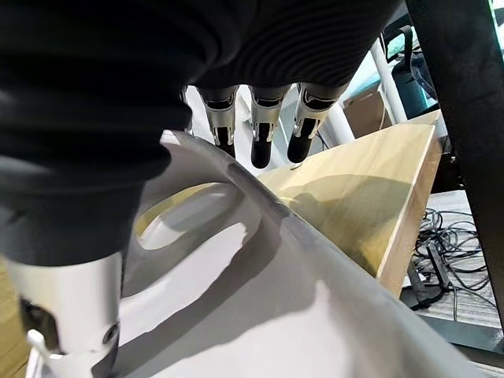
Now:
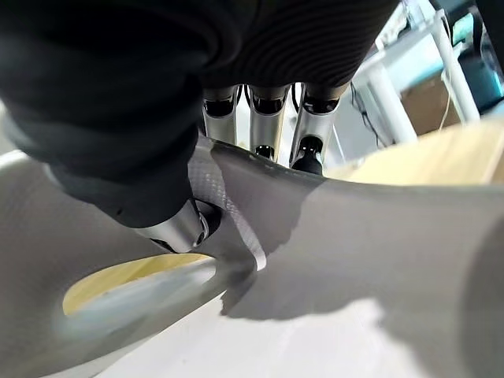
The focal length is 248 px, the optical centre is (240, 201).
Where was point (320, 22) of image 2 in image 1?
on the gripper
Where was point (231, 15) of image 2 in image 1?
on the gripper
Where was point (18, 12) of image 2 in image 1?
on the gripper
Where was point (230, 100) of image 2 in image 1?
on the gripper
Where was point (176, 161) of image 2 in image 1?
on the gripper
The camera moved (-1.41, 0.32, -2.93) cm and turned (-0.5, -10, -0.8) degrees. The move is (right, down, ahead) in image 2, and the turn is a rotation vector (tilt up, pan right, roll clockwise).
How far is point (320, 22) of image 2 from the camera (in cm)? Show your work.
Same point in image 1: it moves with the camera, so can't triangulate
Estimated depth ≈ 5.8 cm
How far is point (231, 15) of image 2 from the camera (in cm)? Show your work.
Same point in image 1: it moves with the camera, so can't triangulate
Estimated depth ≈ 5.0 cm
